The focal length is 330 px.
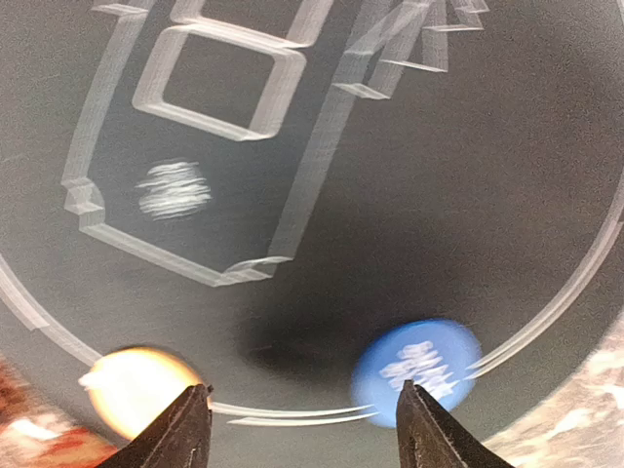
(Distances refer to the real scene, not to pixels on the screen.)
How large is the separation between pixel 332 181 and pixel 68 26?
13.1 cm

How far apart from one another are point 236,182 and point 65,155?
73mm

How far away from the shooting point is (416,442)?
0.08 meters

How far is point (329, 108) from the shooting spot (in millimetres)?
107

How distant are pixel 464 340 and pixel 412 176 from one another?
0.07 meters

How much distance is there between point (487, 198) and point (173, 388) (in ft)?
0.48

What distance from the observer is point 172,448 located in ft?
0.21

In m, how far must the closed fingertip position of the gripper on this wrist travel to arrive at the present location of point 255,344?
0.03

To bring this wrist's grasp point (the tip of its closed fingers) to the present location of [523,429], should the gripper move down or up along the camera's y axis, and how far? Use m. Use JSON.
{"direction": "down", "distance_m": 0.054}

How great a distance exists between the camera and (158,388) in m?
0.12

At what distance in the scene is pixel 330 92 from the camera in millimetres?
106

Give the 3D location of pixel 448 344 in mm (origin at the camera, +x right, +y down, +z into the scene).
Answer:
(57, 43, 117)

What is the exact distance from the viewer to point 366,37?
10.3 centimetres

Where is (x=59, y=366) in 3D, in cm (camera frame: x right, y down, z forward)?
(-11.4, 6.2, 11.9)

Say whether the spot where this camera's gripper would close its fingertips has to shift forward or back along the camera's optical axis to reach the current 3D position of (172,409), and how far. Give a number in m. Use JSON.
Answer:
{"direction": "back", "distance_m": 0.018}

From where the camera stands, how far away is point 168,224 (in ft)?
0.36

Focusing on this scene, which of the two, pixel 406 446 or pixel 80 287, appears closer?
pixel 406 446

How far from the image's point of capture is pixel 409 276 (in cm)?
11.6

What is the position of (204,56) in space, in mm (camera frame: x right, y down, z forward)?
(-35, -63, 103)

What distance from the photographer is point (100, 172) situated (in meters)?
0.11

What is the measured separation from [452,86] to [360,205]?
0.188 ft

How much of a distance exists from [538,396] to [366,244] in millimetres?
127

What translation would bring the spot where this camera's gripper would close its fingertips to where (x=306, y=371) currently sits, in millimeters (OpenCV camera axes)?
(1, 0, 27)

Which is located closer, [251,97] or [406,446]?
[406,446]

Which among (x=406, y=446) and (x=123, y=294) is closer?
(x=406, y=446)
